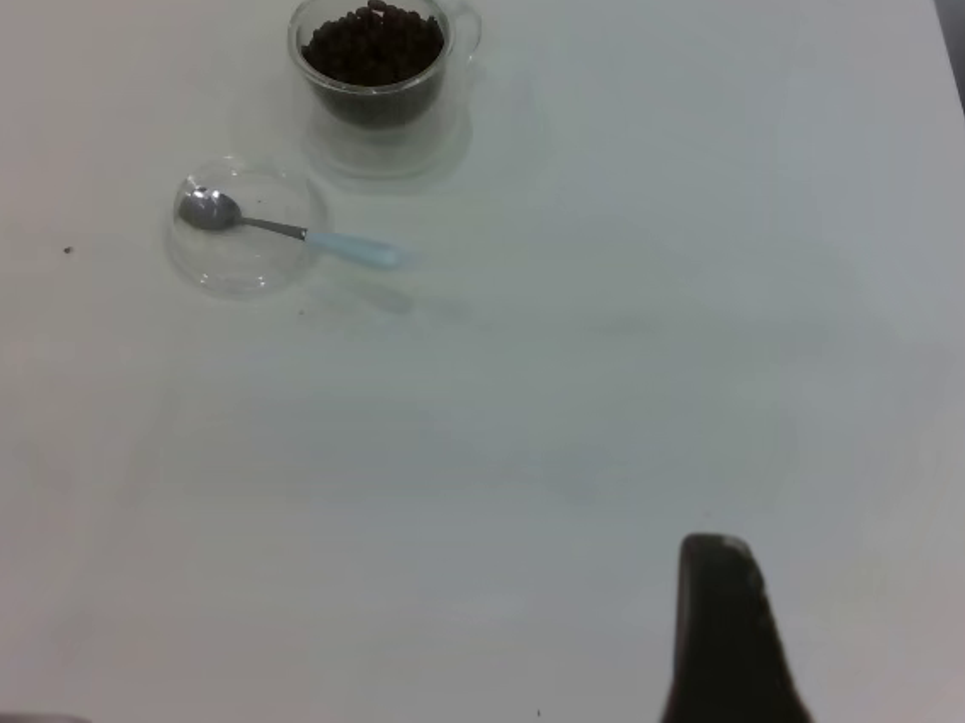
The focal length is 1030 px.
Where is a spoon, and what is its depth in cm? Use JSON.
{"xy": [208, 208], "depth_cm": 56.9}
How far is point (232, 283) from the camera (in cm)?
54.9
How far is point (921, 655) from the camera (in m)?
0.458
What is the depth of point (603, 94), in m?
0.630
